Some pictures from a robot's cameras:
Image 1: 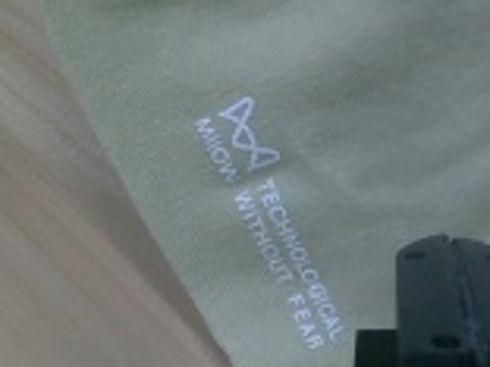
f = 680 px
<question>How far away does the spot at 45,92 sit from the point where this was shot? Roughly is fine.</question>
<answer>17 centimeters.</answer>
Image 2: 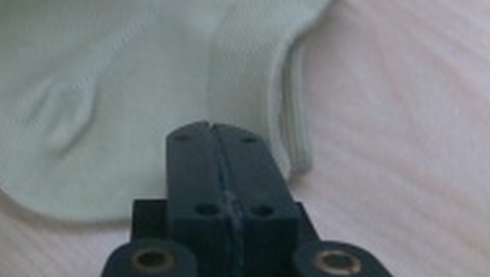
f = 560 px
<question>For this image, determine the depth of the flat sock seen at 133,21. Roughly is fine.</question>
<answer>14 centimeters.</answer>
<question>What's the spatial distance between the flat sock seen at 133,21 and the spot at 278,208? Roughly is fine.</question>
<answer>8 centimeters.</answer>
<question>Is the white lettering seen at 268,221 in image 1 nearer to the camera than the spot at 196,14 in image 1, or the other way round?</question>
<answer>The white lettering seen at 268,221 in image 1.</answer>
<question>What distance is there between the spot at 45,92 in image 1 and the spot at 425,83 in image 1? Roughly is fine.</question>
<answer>9 centimeters.</answer>
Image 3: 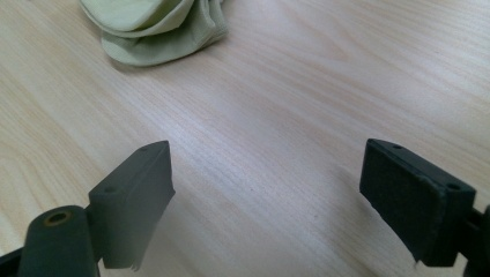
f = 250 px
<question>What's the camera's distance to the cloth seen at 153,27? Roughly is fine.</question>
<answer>13 centimeters.</answer>
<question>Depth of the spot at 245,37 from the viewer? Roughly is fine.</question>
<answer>15 centimeters.</answer>
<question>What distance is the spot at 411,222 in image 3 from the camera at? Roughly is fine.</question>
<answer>7 centimeters.</answer>
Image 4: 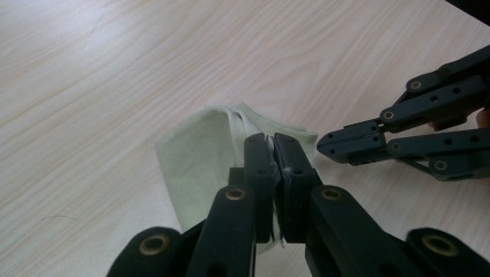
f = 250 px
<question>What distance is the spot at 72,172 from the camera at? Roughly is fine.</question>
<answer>17 centimeters.</answer>
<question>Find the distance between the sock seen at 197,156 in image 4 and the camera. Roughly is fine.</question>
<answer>18 centimeters.</answer>
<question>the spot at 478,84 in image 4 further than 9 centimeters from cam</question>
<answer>Yes.</answer>
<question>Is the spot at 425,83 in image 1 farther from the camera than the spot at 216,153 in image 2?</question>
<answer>Yes.</answer>
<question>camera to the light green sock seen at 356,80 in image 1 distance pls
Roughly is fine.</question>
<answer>14 centimeters.</answer>
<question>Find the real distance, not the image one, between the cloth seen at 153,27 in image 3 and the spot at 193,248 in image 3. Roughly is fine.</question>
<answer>11 centimeters.</answer>
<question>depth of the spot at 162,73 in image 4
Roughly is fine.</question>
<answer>21 centimeters.</answer>
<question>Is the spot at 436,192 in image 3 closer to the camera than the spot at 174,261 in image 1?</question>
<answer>Yes.</answer>
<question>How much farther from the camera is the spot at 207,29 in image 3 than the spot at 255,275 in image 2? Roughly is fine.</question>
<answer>7 centimeters.</answer>
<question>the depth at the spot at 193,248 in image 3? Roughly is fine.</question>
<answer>10 centimeters.</answer>
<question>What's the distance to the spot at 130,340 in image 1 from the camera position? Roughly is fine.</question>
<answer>13 centimeters.</answer>
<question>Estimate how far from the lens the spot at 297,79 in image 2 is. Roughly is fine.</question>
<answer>13 centimeters.</answer>
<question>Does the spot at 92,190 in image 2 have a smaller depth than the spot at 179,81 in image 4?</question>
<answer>Yes.</answer>
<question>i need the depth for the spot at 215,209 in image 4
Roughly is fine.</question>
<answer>7 centimeters.</answer>
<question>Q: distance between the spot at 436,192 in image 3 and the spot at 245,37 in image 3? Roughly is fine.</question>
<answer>13 centimeters.</answer>
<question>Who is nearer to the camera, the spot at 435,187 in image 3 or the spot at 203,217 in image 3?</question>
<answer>The spot at 435,187 in image 3.</answer>
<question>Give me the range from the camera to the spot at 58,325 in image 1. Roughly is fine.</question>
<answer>13 centimeters.</answer>
